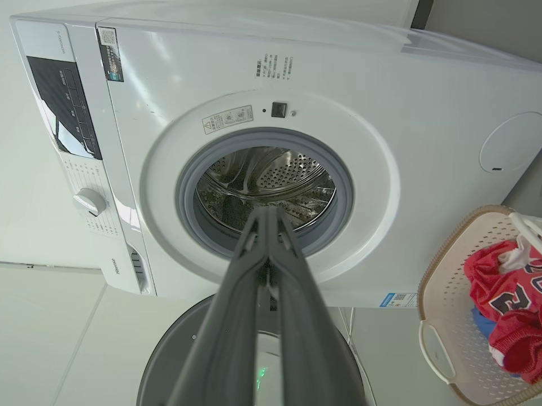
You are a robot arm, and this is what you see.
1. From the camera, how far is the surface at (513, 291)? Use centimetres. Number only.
44.8
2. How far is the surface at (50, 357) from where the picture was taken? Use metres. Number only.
1.111
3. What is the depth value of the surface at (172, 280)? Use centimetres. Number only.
65.0
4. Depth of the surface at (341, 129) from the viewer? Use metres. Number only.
0.446
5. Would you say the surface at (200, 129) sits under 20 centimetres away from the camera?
No
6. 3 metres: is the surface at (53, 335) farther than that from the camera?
No
